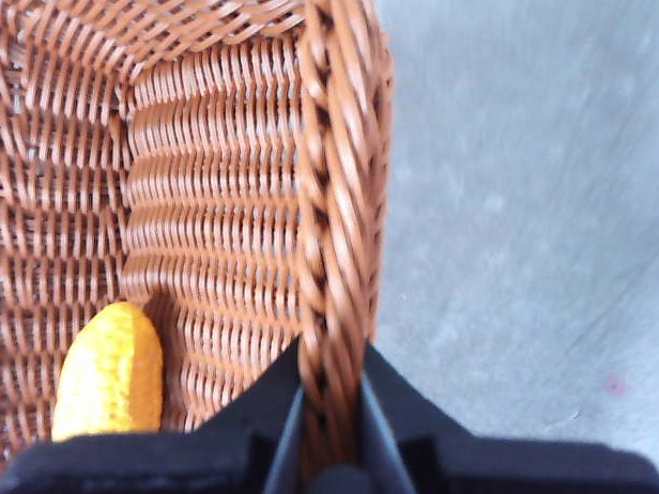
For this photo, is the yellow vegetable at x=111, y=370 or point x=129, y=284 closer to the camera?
The yellow vegetable at x=111, y=370, it seems.
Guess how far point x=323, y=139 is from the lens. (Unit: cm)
Depth: 9.7 cm.
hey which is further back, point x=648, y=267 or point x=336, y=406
Point x=648, y=267 is the more distant one.
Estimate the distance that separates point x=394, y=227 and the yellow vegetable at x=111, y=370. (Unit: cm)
Somewhere around 19.4 cm.
